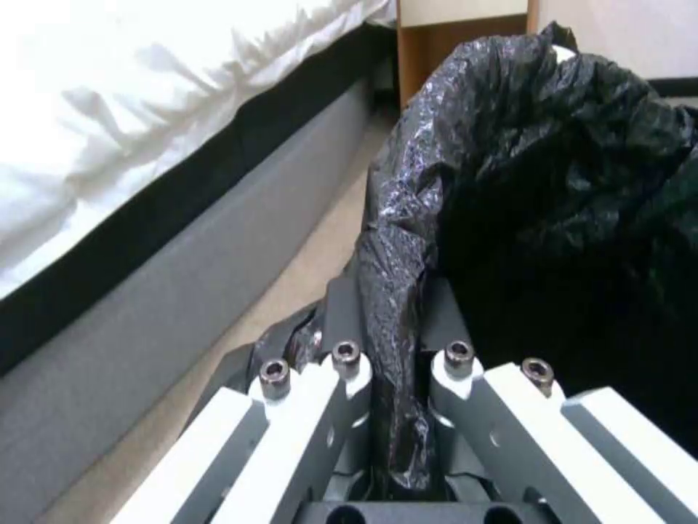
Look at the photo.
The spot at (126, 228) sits 511 mm from the camera.
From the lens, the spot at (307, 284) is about 783 mm away.
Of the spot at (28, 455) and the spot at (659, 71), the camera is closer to the spot at (28, 455).
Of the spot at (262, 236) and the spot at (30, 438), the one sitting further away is the spot at (262, 236).
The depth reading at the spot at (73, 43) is 396 mm.
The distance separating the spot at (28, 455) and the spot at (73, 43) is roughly 398 mm.
